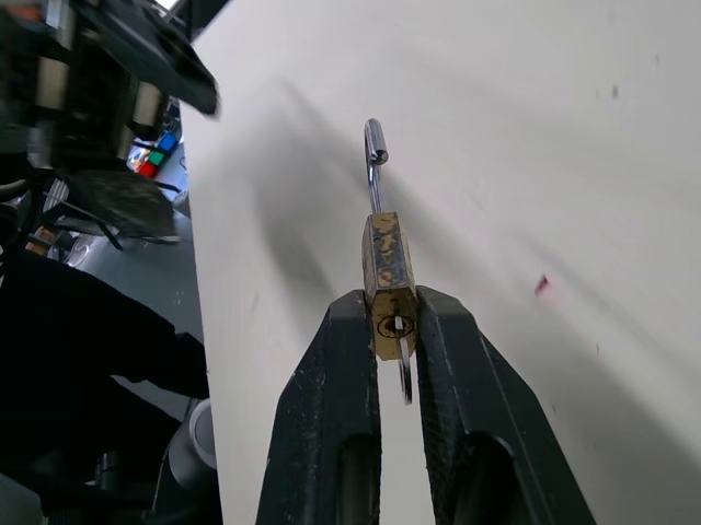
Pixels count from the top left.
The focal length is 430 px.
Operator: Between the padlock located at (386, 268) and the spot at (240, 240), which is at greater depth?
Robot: The spot at (240, 240).
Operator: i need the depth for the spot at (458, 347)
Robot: 7.0 centimeters.
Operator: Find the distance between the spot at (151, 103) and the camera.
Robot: 17.4 centimeters.
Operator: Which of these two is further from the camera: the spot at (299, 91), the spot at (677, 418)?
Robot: The spot at (299, 91).
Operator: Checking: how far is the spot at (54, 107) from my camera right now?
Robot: 15.8 centimeters.
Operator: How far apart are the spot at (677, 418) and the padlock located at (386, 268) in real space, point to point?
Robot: 8.9 centimeters.
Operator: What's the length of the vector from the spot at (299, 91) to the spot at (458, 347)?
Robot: 32.3 centimeters.
